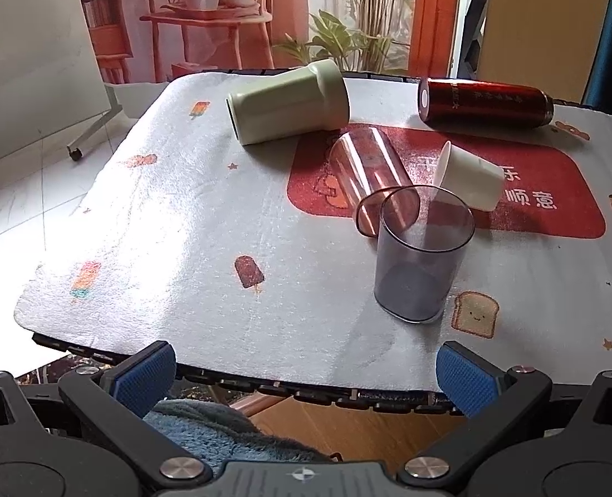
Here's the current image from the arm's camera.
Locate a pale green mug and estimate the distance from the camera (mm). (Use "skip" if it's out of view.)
[289, 109], 458 mm

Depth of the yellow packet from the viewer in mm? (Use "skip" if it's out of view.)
skip

